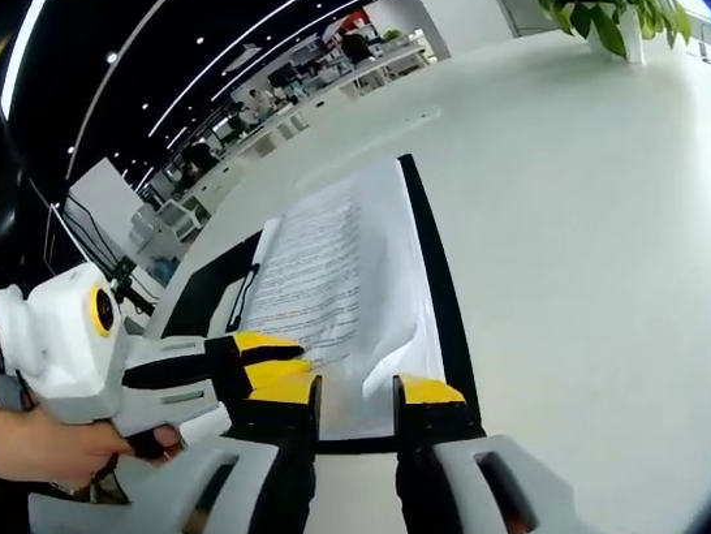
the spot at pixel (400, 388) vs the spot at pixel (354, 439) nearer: The spot at pixel (400, 388).
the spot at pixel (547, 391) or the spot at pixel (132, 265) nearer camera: The spot at pixel (547, 391).
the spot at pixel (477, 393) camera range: 11.6 cm.
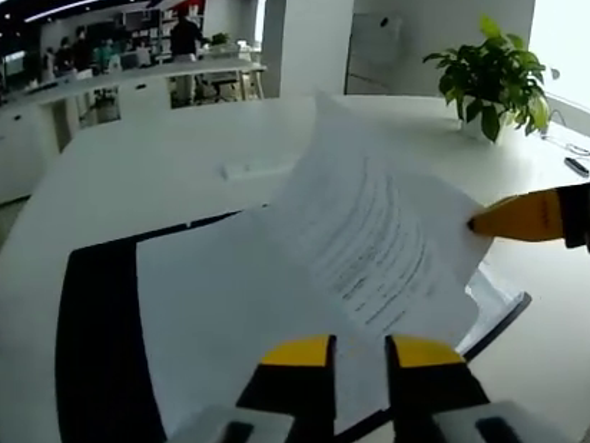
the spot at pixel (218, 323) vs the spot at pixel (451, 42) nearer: The spot at pixel (218, 323).
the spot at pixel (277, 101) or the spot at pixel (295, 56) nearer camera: The spot at pixel (277, 101).
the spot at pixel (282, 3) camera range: 227.6 cm.
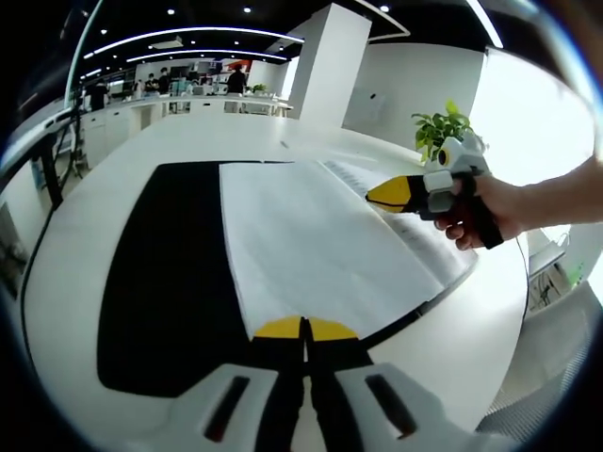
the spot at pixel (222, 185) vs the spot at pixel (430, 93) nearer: The spot at pixel (222, 185).
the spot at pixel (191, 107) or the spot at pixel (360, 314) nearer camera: The spot at pixel (360, 314).
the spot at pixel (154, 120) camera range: 206.4 cm.
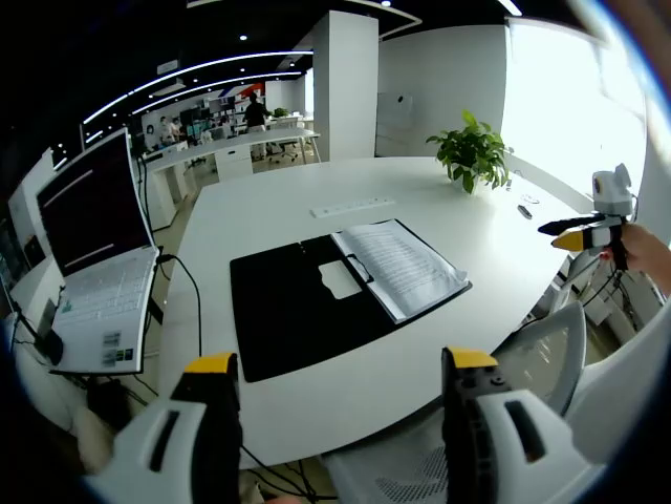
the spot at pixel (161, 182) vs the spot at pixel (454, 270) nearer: The spot at pixel (454, 270).
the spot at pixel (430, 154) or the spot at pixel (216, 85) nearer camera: The spot at pixel (430, 154).
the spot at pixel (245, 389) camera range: 27.2 cm.
